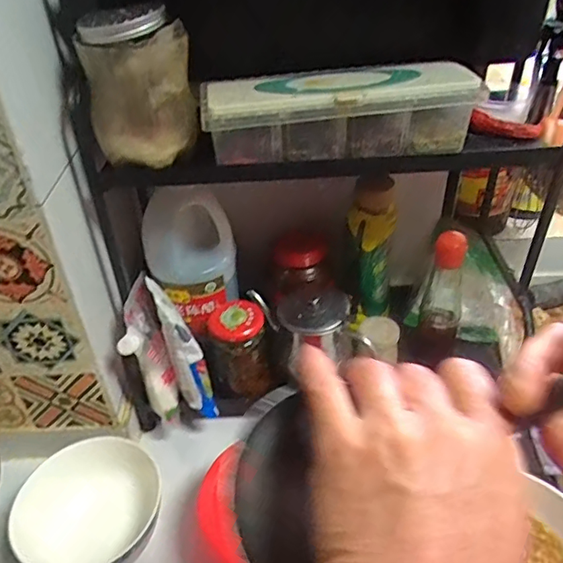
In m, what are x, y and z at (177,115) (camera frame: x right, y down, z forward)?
(-0.105, -0.167, 0.528)

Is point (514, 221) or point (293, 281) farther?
point (514, 221)

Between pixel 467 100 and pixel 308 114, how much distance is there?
0.16 metres

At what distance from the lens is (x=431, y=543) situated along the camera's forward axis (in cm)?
16.7

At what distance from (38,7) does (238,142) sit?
0.22 metres

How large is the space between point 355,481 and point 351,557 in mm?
24

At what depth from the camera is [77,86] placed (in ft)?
1.66

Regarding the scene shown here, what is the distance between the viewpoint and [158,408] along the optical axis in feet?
2.23

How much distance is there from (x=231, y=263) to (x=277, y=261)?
0.220ft

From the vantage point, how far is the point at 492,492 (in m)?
0.18

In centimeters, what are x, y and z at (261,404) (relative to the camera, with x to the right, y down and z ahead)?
(-2.8, 16.5, 70.7)

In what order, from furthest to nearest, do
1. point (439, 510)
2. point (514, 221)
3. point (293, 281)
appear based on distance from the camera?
point (514, 221), point (293, 281), point (439, 510)

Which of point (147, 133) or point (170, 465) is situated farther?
point (170, 465)

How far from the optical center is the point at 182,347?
0.62 meters

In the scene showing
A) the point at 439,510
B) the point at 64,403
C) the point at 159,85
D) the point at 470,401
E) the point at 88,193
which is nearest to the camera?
the point at 439,510

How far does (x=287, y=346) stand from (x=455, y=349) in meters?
0.24

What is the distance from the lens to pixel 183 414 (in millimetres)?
696

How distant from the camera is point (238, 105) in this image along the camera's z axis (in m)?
0.49

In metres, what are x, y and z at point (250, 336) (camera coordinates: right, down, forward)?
(-0.038, 0.069, 0.652)

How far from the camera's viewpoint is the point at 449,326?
0.73 m

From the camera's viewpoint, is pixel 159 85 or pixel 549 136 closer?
pixel 159 85

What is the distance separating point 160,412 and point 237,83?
41.5 cm

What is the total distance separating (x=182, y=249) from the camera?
664mm
